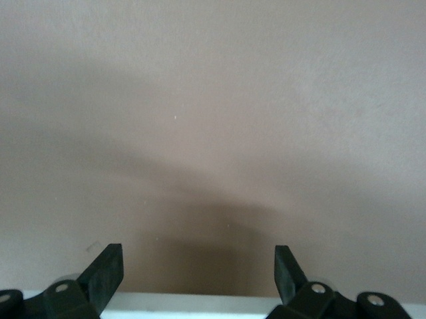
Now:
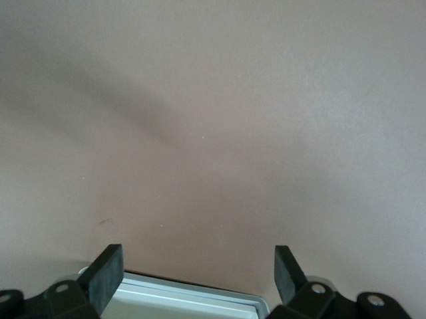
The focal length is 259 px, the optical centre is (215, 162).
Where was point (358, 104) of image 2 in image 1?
[358, 24]
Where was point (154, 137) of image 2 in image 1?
[119, 129]
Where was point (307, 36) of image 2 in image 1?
out of view
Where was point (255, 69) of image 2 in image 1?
[214, 15]
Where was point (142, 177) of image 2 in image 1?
[119, 182]
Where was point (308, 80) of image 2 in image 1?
[282, 10]
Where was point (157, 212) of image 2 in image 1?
[147, 222]
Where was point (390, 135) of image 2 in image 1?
[416, 54]
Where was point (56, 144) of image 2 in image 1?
[17, 163]
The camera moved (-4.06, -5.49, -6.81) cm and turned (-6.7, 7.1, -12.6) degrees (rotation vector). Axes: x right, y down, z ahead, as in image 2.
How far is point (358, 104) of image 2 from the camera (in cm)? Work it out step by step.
Same point in image 1: (358, 24)
Lens distortion: small
With the camera's turn undone = (358, 24) rotated by (6.7, -7.1, 12.6) degrees = (355, 26)
Shift in y = 26 - 104 = -78 px
Pixels from centre = 26 - 162 = -136 px
Depth = (focal length * move down - pixels from centre * move ahead) / shift = (259 * (-5.49) - (-136) * (-6.81)) / (-78) = (-1421.91 - 926.16) / (-78) = -2348.07 / (-78) = 30.1 cm
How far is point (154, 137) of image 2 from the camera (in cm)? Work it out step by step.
Same point in image 1: (119, 129)
Lens distortion: small
With the camera's turn undone = (119, 129) rotated by (6.7, -7.1, 12.6) degrees = (91, 69)
Shift in y = 69 - 137 = -68 px
Pixels from centre = 69 - 162 = -93 px
Depth = (focal length * move down - pixels from centre * move ahead) / shift = (259 * (-5.49) - (-93) * (-6.81)) / (-68) = (-1421.91 - 633.33) / (-68) = -2055.24 / (-68) = 30.2 cm
